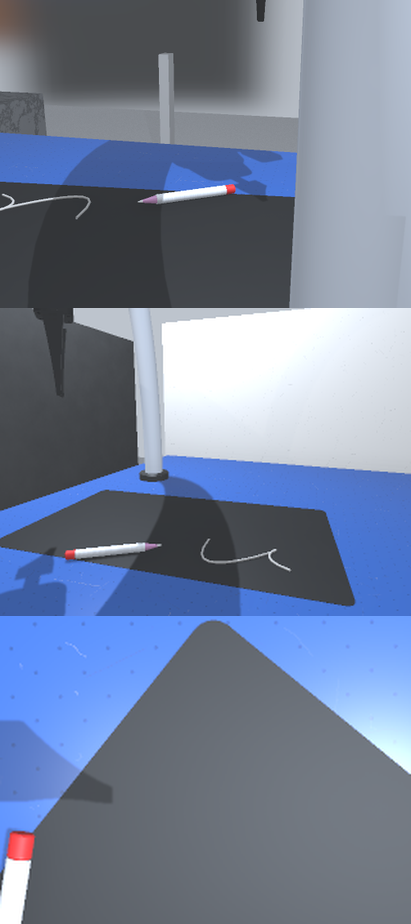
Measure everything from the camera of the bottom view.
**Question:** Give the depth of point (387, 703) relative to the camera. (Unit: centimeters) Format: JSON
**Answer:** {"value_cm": 36.6}

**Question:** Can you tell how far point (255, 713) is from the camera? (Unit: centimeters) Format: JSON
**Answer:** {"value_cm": 36.5}

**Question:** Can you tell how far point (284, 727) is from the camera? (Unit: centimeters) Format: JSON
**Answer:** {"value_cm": 36.6}

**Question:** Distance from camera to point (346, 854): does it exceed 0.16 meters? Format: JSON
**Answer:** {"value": true}

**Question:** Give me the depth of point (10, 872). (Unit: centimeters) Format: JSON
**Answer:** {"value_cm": 35.6}

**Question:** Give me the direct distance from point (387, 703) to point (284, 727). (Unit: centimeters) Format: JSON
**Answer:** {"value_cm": 5.8}

